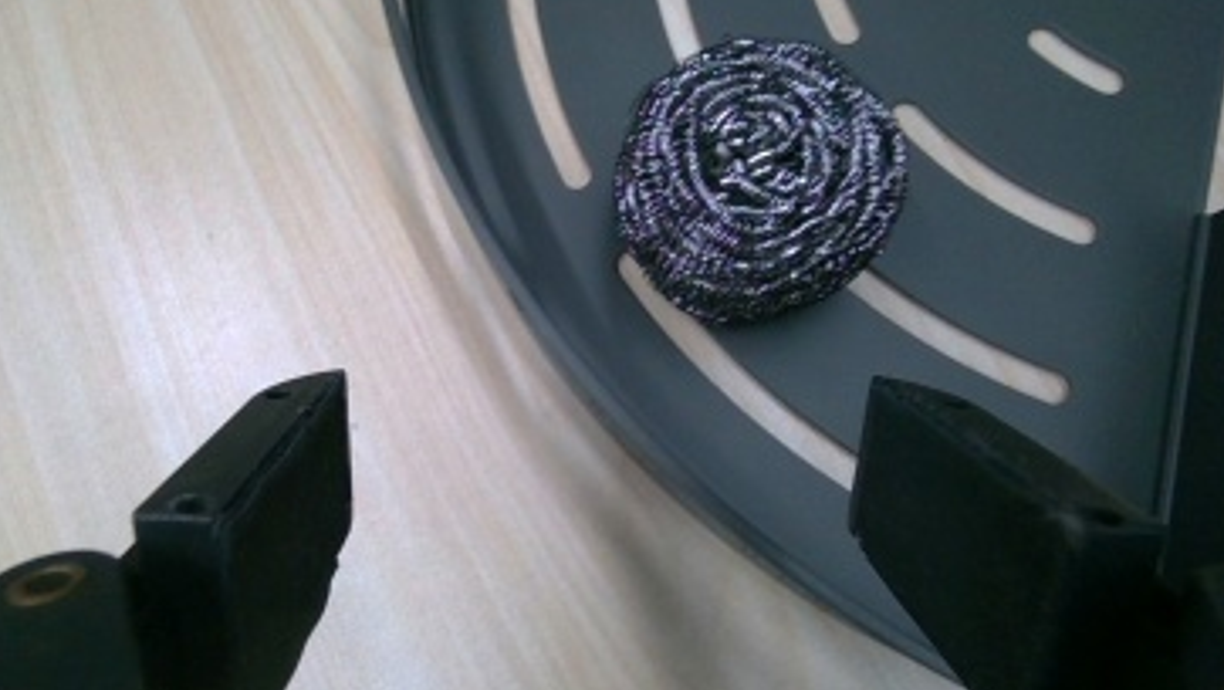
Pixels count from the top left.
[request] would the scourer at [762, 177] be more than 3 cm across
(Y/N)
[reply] Y
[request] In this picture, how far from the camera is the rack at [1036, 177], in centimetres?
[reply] The depth is 18.1 cm.
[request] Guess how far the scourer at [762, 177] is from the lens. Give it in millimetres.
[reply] About 144 mm from the camera.
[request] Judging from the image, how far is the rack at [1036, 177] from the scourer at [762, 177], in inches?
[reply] That's roughly 3.5 in.
